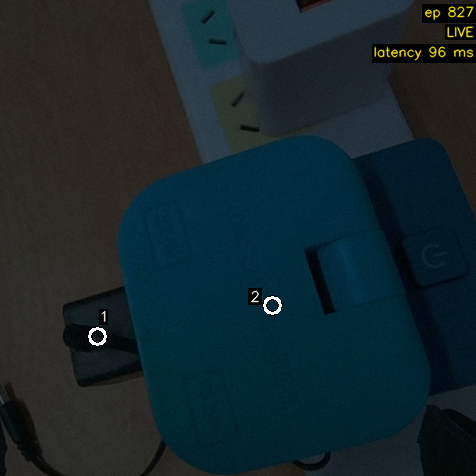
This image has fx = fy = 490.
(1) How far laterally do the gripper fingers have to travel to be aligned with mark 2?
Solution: Right: 1.3 cm
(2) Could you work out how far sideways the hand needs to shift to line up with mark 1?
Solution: Left: 2.9 cm
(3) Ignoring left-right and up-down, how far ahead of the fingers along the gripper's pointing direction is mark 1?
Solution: Around 3.5 cm
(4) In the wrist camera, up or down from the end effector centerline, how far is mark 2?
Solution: Up: 2.1 cm
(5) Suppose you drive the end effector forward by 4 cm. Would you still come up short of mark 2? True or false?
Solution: False
